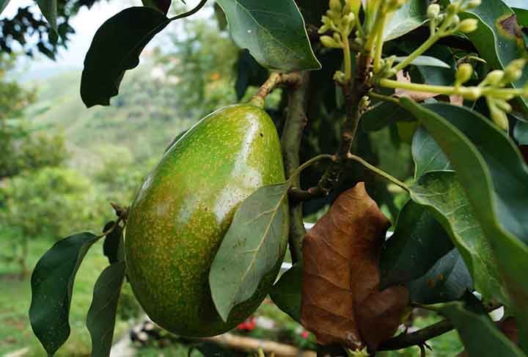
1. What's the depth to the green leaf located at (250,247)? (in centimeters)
Estimated at 47.5 centimeters.
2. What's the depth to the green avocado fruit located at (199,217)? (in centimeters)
Estimated at 49.3 centimeters.
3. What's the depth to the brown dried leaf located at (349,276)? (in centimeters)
Estimated at 48.9 centimeters.
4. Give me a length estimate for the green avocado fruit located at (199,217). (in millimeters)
136 millimeters, roughly.
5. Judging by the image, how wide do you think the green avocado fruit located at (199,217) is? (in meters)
roughly 0.091 meters
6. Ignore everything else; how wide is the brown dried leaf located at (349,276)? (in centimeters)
Around 5.7 centimeters, I'd say.
